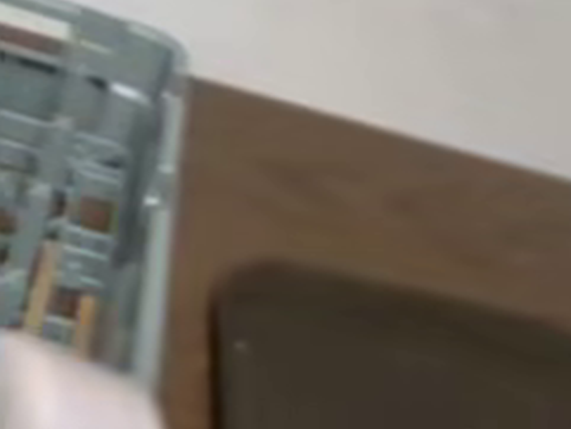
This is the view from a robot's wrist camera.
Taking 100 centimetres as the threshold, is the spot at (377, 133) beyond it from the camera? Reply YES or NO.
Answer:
NO
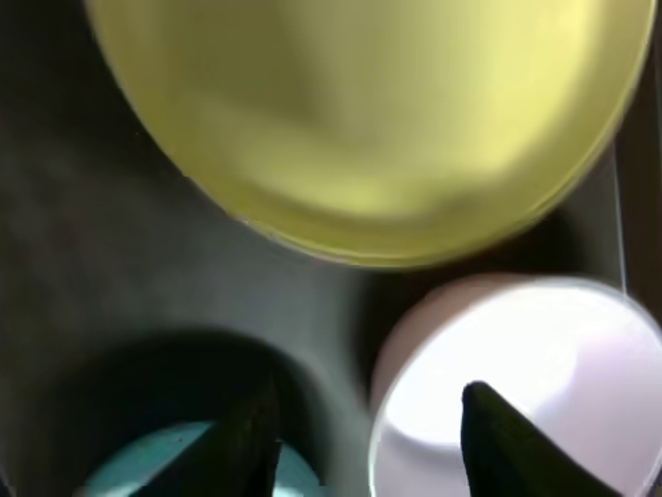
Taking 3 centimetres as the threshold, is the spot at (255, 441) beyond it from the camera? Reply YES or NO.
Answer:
YES
